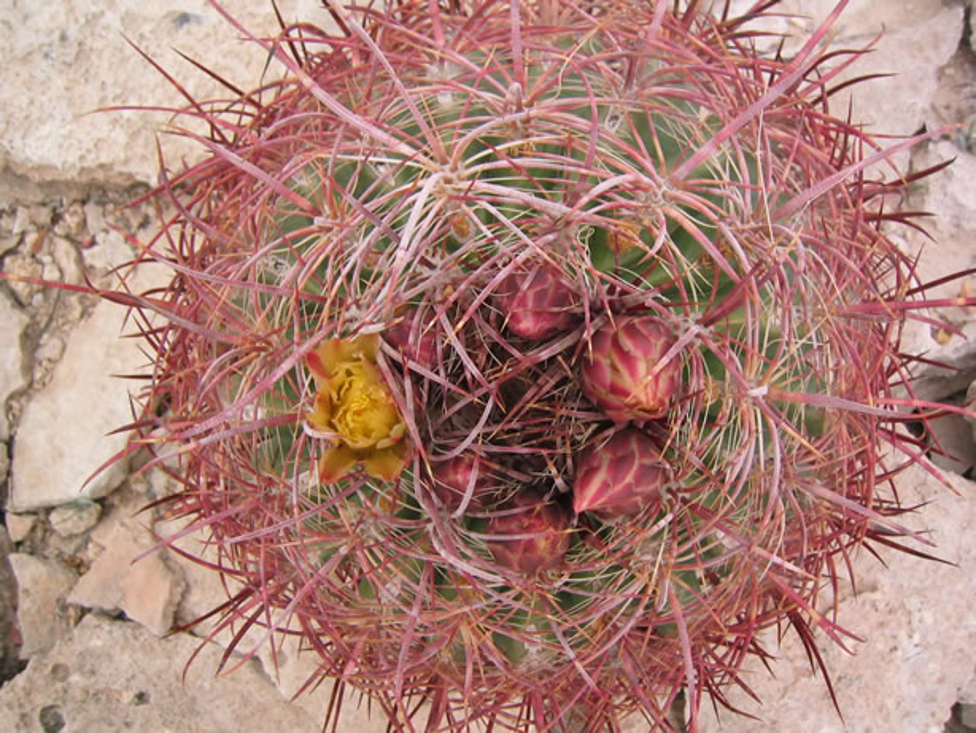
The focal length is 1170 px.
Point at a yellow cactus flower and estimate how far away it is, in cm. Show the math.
Pixel: (356, 411)
Edge pixels: (337, 339), (375, 477)
Size in pixels = √((375 - 337)² + (477 - 339)²) = 143 px
Actual size ≈ 4.7 cm
Distance = focal length · actual size / size in pixels = 1170 · 4.7 / 143 = 38.5 cm
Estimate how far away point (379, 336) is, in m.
0.388
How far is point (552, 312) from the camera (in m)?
0.387
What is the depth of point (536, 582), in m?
0.417
